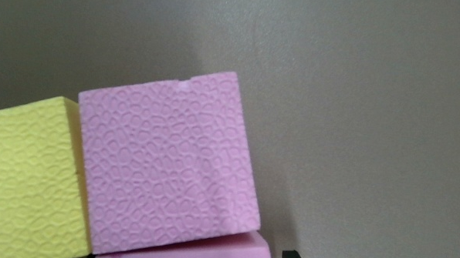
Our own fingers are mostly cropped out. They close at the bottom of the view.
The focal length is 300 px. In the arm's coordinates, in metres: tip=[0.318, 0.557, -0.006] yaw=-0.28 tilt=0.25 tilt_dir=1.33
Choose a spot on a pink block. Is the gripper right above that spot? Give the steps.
Pink block: pixel (167, 162)
Where the gripper would land: (195, 256)
Gap right in the image ~ -0.005 m
Gap up in the image ~ 0.047 m
Image right, in the arm's axes = (cos(yaw), sin(yaw)) = (cos(-0.28), sin(-0.28)) = (0.961, -0.276)
Image up, in the arm's axes = (-sin(yaw), cos(yaw)) = (0.276, 0.961)
Move = gap right * image right + gap up * image up = -0.005 * (0.961, -0.276) + 0.047 * (0.276, 0.961) = (0.008, 0.047) m
New position = tip + move = (0.318, 0.557) + (0.008, 0.047) = (0.326, 0.604) m
Length of the move = sqrt(0.008**2 + 0.047**2) = 0.048 m
Lined up (within 0.02 m)? 0.048 >= 0.02, so no
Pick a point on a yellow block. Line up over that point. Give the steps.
Yellow block: pixel (26, 219)
Where the gripper would land: (195, 256)
Gap right in the image ~ -0.056 m
Gap up in the image ~ 0.028 m
Image right, in the arm's axes = (cos(yaw), sin(yaw)) = (cos(-0.28), sin(-0.28)) = (0.961, -0.276)
Image up, in the arm's axes = (-sin(yaw), cos(yaw)) = (0.276, 0.961)
Move = gap right * image right + gap up * image up = -0.056 * (0.961, -0.276) + 0.028 * (0.276, 0.961) = (-0.046, 0.042) m
New position = tip + move = (0.318, 0.557) + (-0.046, 0.042) = (0.272, 0.599) m
Length of the move = sqrt((-0.046)**2 + 0.042**2) = 0.062 m
Already lined up (within 0.02 m)? 0.062 >= 0.02, so no
